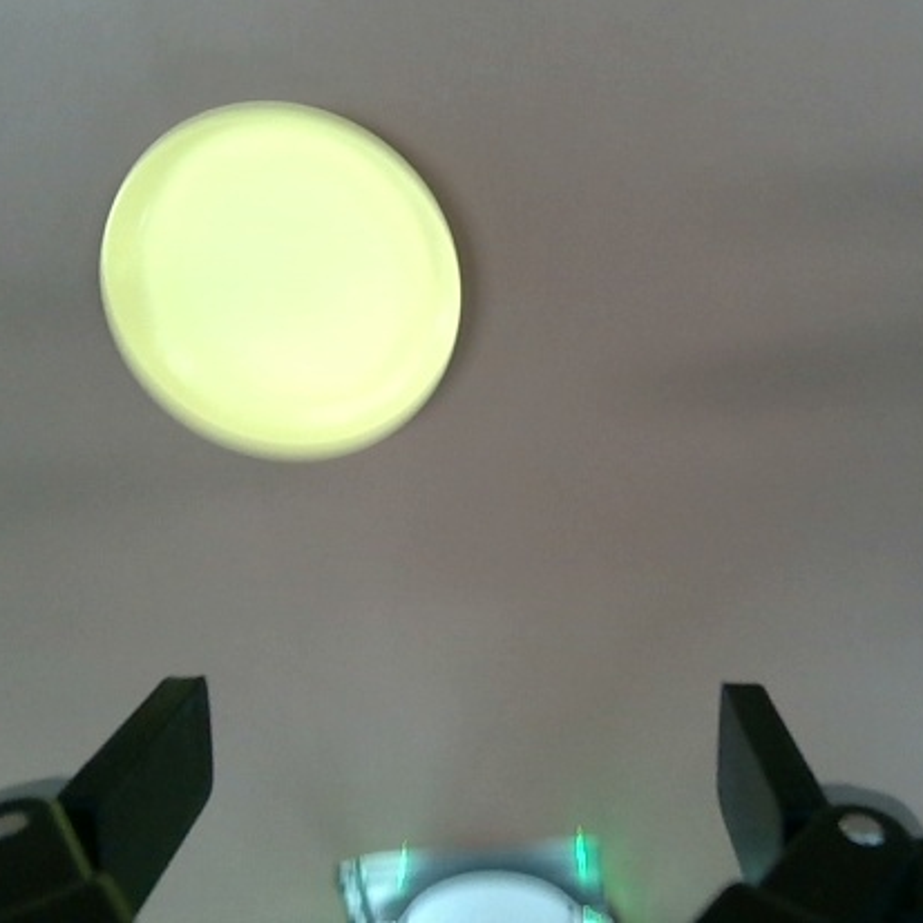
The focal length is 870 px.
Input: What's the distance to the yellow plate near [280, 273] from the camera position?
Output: Roughly 45.4cm.
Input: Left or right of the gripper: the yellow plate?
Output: Left.
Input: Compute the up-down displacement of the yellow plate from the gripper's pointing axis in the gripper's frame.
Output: 8.7cm up.
